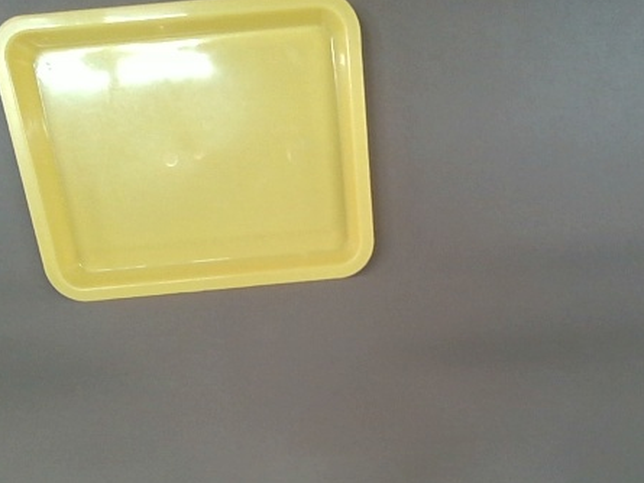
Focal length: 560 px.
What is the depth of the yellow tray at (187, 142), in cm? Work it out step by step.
True size ≈ 33.5 cm
Edge pixels: (18, 162), (367, 130)
Size in pixels = √((367 - 18)² + (162 - 130)²) = 350 px
Distance from the camera = focal length · true size / size in pixels = 560 · 33.5 / 350 = 53.6 cm
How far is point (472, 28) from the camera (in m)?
0.532
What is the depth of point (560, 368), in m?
0.647
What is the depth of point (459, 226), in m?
0.592
